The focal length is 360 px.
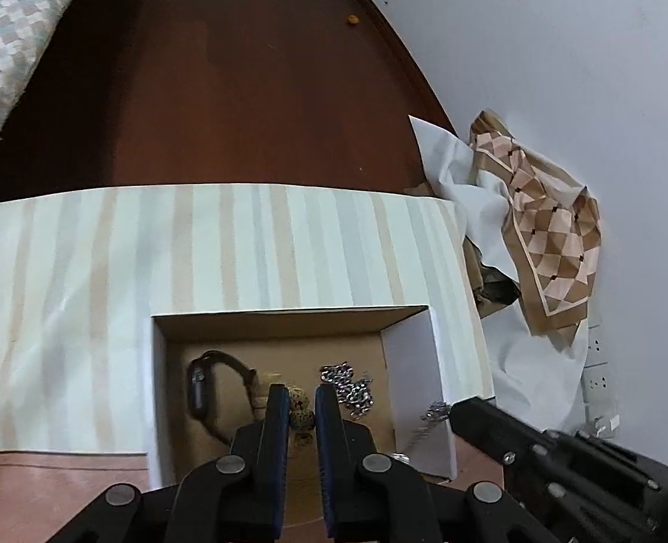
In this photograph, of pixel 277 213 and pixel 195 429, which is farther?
pixel 277 213

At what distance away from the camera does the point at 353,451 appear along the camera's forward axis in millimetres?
84

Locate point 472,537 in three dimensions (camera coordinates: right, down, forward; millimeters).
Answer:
(31, 54, 56)

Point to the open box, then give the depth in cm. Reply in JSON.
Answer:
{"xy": [414, 360], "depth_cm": 24.8}

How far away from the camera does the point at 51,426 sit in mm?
175

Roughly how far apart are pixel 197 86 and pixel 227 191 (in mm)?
807

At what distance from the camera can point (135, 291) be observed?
0.234 metres

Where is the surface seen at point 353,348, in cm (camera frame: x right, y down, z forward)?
(1.6, 6.0, 27.7)

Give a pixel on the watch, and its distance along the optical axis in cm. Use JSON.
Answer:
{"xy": [203, 389], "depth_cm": 20.0}

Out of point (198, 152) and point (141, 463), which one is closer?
point (141, 463)

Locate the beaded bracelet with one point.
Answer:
(301, 411)

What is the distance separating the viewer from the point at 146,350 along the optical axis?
16.3cm

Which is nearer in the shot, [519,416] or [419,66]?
[519,416]

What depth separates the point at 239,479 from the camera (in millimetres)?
69

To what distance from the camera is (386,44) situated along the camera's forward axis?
1.300 metres

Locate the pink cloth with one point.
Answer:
[21,506]

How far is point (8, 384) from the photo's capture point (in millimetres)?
166

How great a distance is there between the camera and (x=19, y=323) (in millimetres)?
190

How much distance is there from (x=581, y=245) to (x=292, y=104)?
840 mm

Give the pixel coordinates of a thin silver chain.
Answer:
(431, 418)

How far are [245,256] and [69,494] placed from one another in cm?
23.2

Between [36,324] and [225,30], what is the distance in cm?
123.7
